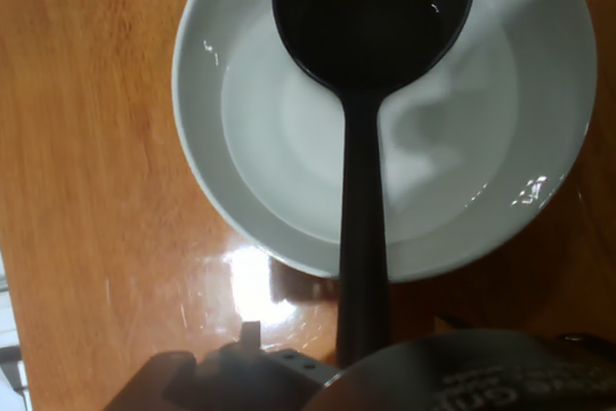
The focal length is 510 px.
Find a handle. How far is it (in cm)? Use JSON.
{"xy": [363, 317], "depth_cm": 19.7}
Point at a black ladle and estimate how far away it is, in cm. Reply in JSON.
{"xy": [366, 45], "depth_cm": 26.9}
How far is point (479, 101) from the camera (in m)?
0.27
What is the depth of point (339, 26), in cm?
27.1
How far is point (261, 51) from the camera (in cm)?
28.8
